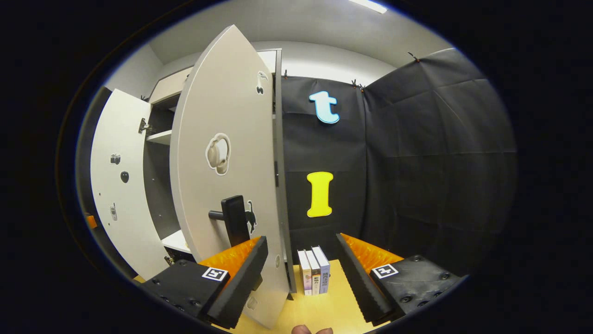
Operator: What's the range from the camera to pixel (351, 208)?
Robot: about 997 millimetres
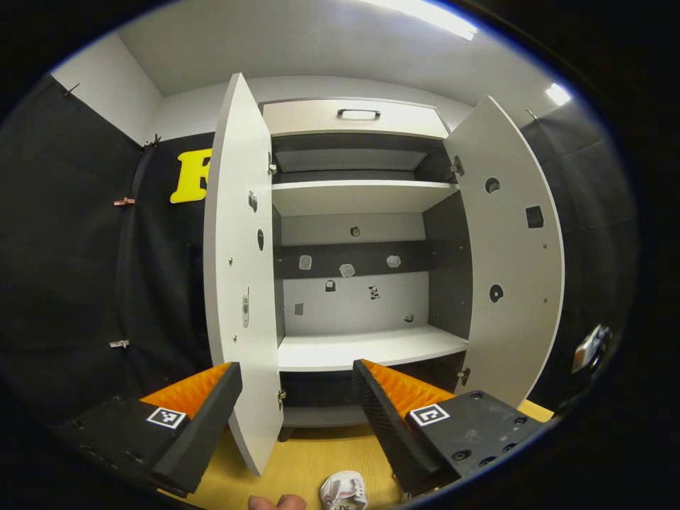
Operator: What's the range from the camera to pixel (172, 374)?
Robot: about 666 millimetres
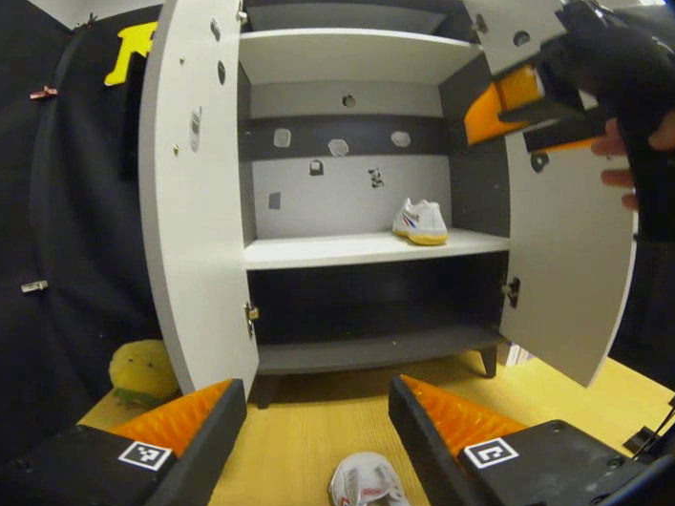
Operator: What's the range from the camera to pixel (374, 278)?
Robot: about 717 millimetres
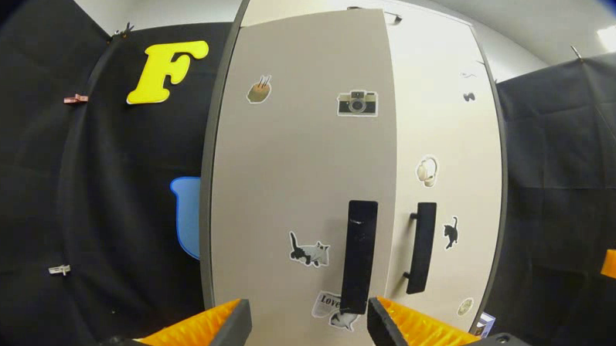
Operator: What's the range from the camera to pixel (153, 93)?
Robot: about 752 millimetres
